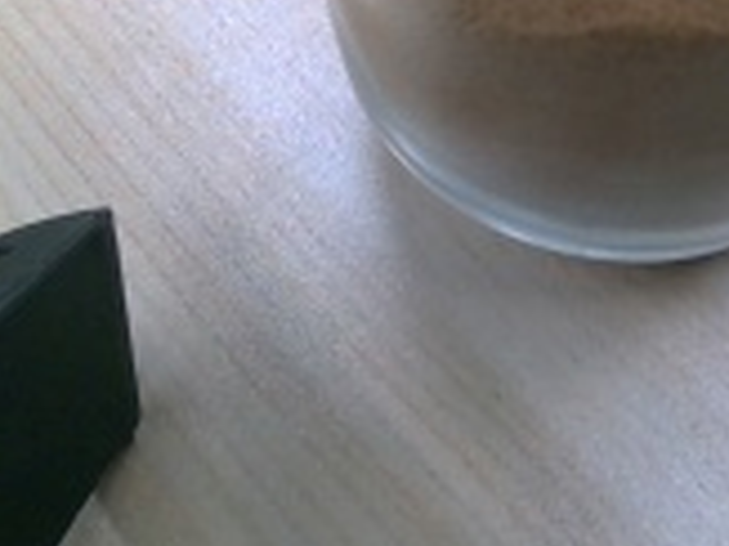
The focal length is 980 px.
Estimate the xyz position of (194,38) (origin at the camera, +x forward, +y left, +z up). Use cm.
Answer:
(15.7, 2.6, 3.7)

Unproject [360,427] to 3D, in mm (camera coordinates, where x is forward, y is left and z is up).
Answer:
(130, 0, -20)

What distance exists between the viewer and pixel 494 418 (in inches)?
5.04

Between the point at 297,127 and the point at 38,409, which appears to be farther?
the point at 297,127

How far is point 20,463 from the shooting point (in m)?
0.084

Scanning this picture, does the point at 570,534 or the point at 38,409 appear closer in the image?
the point at 38,409

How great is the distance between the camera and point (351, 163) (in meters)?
0.145

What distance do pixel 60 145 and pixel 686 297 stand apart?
0.095 meters

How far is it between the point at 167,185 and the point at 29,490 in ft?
0.228

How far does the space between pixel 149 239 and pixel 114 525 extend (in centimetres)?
4.0

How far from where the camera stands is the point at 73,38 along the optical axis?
0.160 meters

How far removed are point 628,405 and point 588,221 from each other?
26 millimetres

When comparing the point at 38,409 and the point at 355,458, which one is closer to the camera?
the point at 38,409

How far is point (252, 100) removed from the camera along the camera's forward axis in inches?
5.97

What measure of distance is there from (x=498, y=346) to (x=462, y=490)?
0.063 ft

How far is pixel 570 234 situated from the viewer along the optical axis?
12.3 centimetres

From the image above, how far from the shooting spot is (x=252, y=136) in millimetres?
149

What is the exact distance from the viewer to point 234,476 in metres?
0.130

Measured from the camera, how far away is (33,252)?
0.291 feet

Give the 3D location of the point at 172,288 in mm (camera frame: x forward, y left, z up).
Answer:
(141, 26, -2)

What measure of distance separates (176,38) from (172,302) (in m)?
0.045
